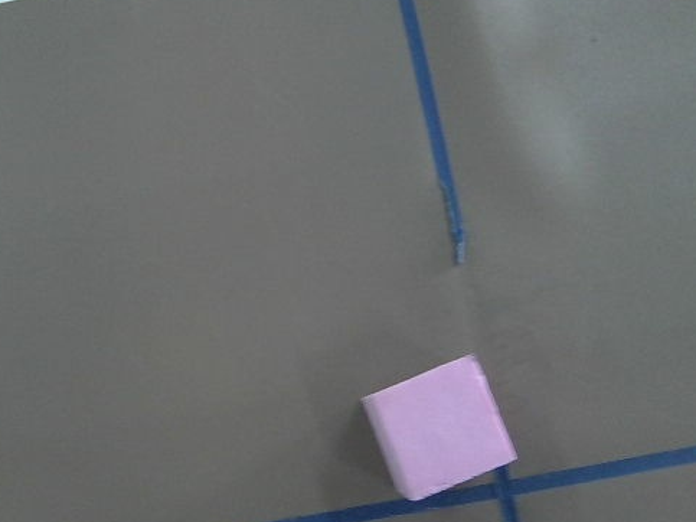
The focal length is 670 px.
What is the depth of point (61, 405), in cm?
39.8
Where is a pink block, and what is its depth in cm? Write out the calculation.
Pixel: (440, 428)
Opposite edges: (382, 452), (495, 406)
Size in pixels = √((495 − 382)² + (452 − 406)²) = 122 px
Real size ≈ 6.4 cm
Distance = focal length × real size ÷ size in pixels = 670 × 6.4 ÷ 122 = 35.1 cm
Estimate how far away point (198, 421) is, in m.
0.397
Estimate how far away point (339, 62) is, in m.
0.423
